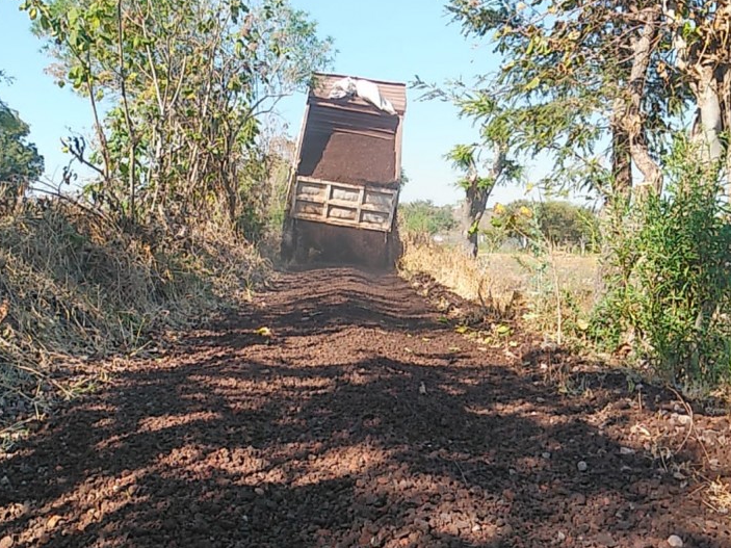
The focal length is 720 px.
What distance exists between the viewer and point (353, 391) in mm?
4437

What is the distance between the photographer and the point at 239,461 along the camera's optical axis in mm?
3239

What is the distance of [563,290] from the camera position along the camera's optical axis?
21.2 ft

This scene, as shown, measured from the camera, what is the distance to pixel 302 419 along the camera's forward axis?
3.89 m

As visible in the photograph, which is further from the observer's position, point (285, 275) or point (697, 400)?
point (285, 275)

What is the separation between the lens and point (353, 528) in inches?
105

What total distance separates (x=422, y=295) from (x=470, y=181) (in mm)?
4630

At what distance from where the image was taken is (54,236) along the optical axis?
602 centimetres

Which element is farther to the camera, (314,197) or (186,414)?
(314,197)

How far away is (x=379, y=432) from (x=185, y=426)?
0.98 m

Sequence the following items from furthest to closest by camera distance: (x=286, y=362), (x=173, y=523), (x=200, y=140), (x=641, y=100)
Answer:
(x=200, y=140), (x=641, y=100), (x=286, y=362), (x=173, y=523)

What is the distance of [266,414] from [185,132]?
5.91 meters

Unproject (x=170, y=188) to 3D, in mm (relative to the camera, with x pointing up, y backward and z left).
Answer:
(1049, -8845, 2407)

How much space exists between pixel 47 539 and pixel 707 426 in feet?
11.3

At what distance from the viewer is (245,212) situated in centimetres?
1282

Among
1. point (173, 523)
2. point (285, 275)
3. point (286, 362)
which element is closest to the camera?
point (173, 523)

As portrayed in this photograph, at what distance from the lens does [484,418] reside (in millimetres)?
4297

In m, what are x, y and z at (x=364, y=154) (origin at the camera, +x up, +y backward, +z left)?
(2.51, -15.15, 0.02)

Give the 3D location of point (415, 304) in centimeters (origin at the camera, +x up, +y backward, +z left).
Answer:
(-41, -984, -68)

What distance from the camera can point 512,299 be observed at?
8.00 metres

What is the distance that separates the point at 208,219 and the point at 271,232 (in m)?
5.19

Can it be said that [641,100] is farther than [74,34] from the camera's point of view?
Yes

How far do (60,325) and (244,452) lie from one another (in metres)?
2.52
